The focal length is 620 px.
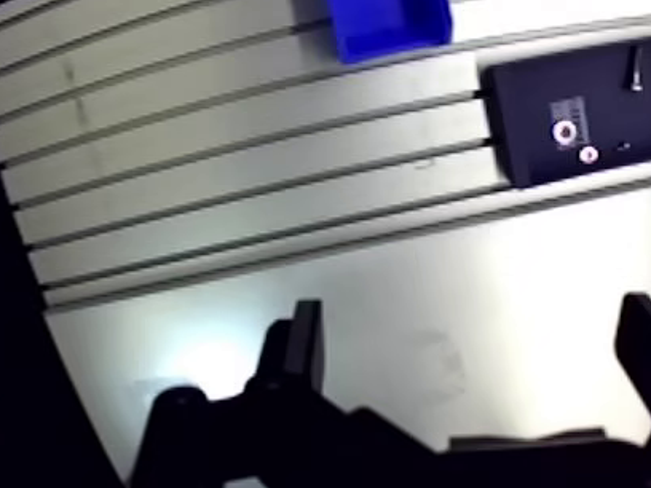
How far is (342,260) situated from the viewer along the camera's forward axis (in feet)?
2.08

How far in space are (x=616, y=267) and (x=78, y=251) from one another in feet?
1.97

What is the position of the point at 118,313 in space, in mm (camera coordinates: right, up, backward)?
(-232, -78, -658)

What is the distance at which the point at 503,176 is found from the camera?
2.000 feet

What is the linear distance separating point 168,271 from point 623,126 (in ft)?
1.68

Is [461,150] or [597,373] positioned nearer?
[461,150]

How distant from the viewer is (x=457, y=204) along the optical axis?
2.046 ft

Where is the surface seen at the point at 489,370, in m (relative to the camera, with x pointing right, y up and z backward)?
(0.185, -0.145, -0.669)

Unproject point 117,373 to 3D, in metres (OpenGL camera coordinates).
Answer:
(-0.247, -0.153, -0.684)

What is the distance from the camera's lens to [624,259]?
24.56 inches

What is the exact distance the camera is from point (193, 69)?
58.5 centimetres

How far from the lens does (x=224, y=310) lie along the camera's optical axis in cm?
65.4

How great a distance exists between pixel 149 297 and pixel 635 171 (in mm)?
549

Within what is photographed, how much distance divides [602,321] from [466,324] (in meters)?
0.17

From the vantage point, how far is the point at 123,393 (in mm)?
692

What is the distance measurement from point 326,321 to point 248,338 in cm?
8.9

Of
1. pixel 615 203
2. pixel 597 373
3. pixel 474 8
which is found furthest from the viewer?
pixel 597 373

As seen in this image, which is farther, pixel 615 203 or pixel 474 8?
pixel 615 203

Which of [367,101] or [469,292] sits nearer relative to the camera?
[367,101]

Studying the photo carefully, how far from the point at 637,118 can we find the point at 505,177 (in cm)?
16.0

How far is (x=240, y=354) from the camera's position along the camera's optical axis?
0.67 m

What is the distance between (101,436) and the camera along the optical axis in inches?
28.09

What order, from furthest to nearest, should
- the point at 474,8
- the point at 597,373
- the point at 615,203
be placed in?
the point at 597,373, the point at 615,203, the point at 474,8
